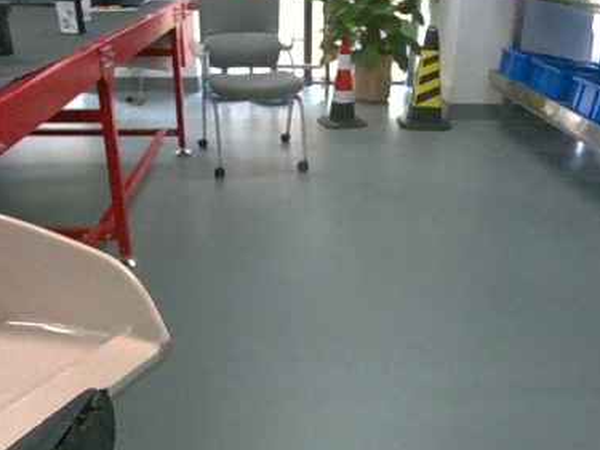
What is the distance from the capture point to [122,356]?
0.24 metres

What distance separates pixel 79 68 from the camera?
1857 millimetres

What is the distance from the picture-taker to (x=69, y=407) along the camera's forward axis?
0.292 feet

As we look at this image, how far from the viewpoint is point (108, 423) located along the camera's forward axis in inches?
3.87

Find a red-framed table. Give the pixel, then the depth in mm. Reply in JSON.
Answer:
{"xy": [34, 98], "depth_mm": 1529}

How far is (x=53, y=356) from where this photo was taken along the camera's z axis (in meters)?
0.26

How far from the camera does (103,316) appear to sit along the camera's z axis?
0.865 feet

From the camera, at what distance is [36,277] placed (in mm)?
273

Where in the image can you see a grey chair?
[250, 53]

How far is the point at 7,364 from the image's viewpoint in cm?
25.8
